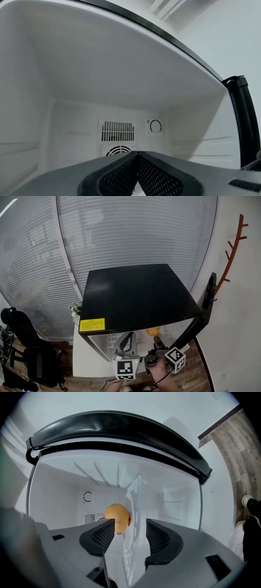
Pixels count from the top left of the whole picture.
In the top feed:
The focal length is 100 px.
Compute the norm of the vector from the vent @ (117,130) to the dial @ (155,126). (Unit: m) Just about 0.123 meters.
I'm about to grab the vent @ (117,130). How wide is it in m? About 0.048 meters, judging by the image.
Nearer to camera: the dial @ (155,126), or the vent @ (117,130)? The vent, it seems.
